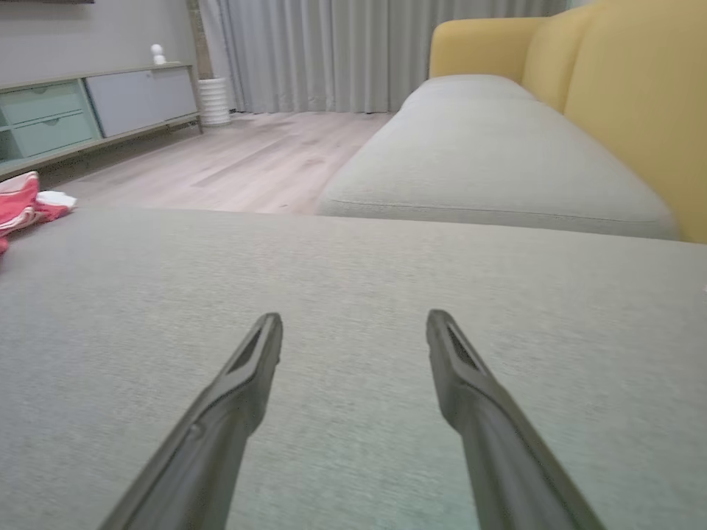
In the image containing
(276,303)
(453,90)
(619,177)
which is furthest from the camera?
(453,90)

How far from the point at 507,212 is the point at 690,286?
0.898 ft

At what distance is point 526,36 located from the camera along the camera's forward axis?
2241mm

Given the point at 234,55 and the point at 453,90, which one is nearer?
the point at 453,90

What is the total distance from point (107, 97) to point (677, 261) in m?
2.630

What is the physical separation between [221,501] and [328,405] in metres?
0.123

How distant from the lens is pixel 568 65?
135.4cm

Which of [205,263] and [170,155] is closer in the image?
[205,263]

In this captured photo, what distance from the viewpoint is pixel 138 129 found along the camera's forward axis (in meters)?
2.335

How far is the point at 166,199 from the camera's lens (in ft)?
5.431

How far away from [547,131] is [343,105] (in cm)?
313.3

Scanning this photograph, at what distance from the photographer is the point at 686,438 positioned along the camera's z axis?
15.9 cm

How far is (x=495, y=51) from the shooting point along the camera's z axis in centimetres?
234.3

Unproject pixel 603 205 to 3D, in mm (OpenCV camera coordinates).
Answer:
(348, -83, 508)

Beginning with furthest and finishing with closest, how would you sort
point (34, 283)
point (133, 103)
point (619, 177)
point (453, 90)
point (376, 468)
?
point (133, 103)
point (453, 90)
point (619, 177)
point (34, 283)
point (376, 468)

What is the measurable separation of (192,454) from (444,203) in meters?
0.528

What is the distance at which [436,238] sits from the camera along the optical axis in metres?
0.351

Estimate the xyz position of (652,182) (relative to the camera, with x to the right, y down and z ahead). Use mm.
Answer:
(526, -145, 640)

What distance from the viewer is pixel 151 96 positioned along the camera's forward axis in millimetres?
2402

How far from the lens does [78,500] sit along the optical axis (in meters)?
0.148

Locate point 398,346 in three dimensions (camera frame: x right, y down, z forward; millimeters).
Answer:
(27, 49, 214)

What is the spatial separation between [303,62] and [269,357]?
3.956 metres
